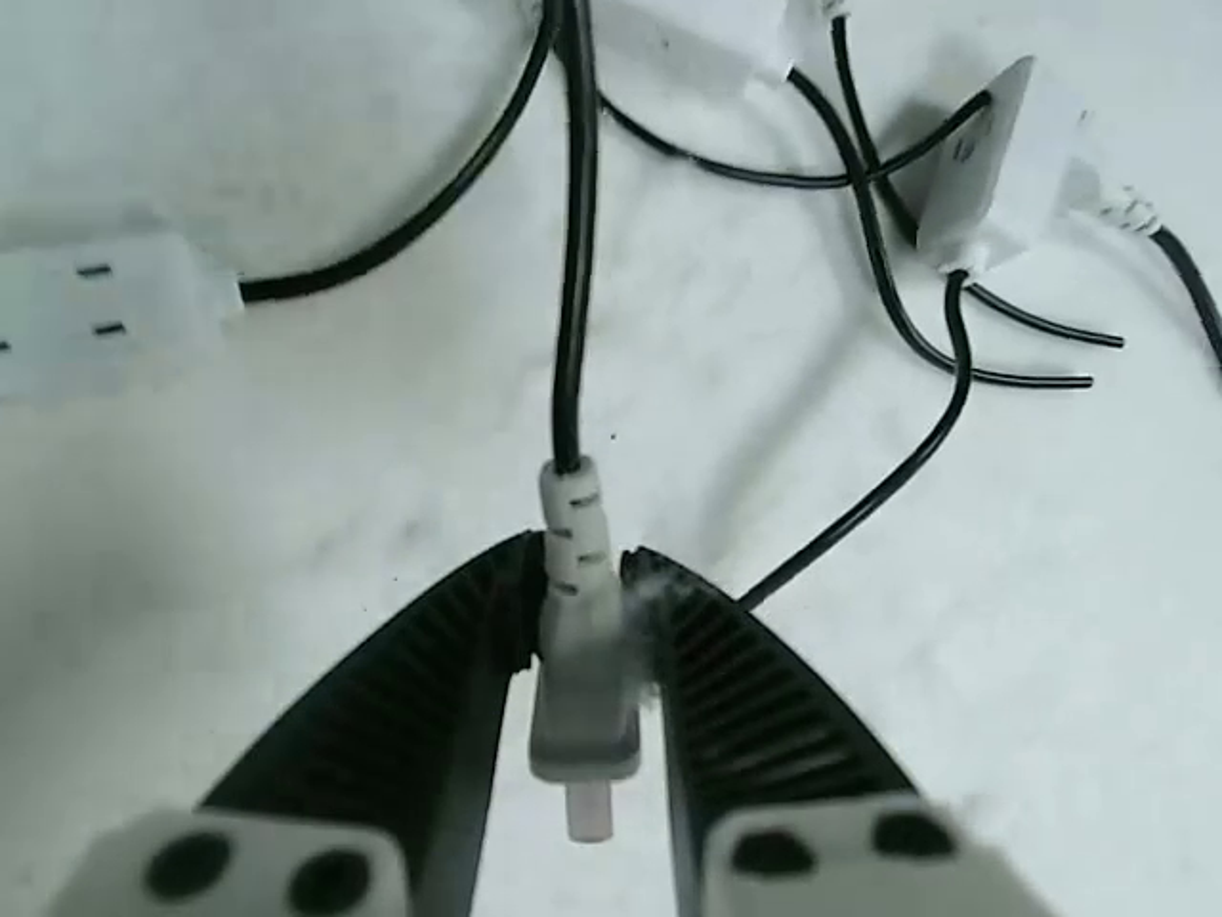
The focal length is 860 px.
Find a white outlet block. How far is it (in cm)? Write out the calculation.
Pixel: (96, 306)
Opposite edges: (105, 237), (125, 377)
Size in pixels = √((125 − 105)² + (377 − 237)²) = 141 px
True size ≈ 3.1 cm
Distance = focal length × true size / size in pixels = 860 × 3.1 / 141 = 18.9 cm
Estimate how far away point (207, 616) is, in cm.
19.4
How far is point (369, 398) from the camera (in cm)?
20.2
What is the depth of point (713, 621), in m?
0.119
